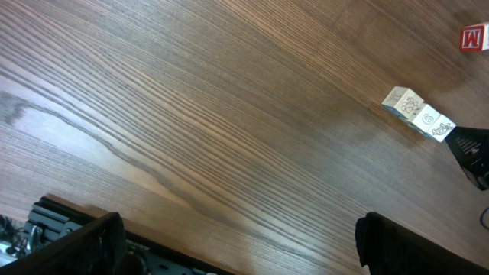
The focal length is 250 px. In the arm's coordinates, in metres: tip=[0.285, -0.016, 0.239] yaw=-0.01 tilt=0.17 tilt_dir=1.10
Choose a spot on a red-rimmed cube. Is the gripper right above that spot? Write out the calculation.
Red-rimmed cube: pixel (474, 41)
Spot straight below the gripper: (229, 107)
Gap right in the picture ≈ 0.314 m
Gap up in the picture ≈ 0.087 m
Picture right, in the arm's axes = (cos(yaw), sin(yaw)) = (cos(-0.01), sin(-0.01)) = (1.000, -0.010)
Picture up, in the arm's axes = (-sin(yaw), cos(yaw)) = (0.010, 1.000)
Move = gap right × picture right + gap up × picture up = 0.314 × (1.000, -0.010) + 0.087 × (0.010, 1.000) = (0.315, 0.084) m
New position = tip + move = (0.285, -0.016) + (0.315, 0.084) = (0.600, 0.068) m
Distance to move = √(0.315² + 0.084²) = 0.326 m
Lined up (within 0.02 m)? 0.326 ≥ 0.02, so no
